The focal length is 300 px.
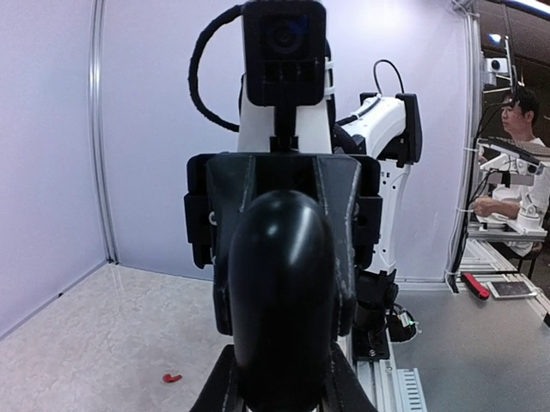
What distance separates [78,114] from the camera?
715mm

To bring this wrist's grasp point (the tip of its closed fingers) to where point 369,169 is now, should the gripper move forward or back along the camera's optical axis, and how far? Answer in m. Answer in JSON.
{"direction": "forward", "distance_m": 0.062}

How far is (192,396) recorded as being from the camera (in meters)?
0.405

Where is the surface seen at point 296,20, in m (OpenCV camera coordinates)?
(0.008, -0.076, 0.107)

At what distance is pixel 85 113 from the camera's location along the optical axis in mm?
743

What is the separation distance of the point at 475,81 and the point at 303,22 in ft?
2.293

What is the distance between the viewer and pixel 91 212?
80.8 cm

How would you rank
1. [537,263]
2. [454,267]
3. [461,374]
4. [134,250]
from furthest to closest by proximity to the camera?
[537,263] > [134,250] > [454,267] > [461,374]

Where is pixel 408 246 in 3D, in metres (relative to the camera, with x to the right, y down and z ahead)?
(0.344, 0.104, 0.734)

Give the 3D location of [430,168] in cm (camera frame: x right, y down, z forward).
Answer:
(37.5, -9.2, 67.1)

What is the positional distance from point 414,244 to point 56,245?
37.58 inches

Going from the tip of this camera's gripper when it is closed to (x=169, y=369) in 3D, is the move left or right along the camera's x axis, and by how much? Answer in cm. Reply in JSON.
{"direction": "left", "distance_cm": 18.7}

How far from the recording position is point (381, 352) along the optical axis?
1.598 feet

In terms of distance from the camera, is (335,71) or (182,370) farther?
(335,71)

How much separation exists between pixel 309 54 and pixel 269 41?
0.058ft

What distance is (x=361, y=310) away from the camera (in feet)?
1.783

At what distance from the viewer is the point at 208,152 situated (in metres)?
0.757

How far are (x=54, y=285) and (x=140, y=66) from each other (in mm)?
645

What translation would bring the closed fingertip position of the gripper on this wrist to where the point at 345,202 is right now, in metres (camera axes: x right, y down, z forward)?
(0.024, -0.052, 0.015)

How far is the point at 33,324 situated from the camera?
502 mm

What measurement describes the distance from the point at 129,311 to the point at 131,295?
66 millimetres

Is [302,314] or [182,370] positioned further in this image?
[182,370]

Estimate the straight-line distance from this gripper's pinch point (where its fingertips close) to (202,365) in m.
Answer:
0.464

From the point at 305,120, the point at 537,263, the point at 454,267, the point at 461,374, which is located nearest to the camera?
the point at 305,120

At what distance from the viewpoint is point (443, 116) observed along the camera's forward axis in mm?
631

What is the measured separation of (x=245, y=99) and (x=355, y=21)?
0.626 m

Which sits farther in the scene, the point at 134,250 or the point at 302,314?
the point at 134,250
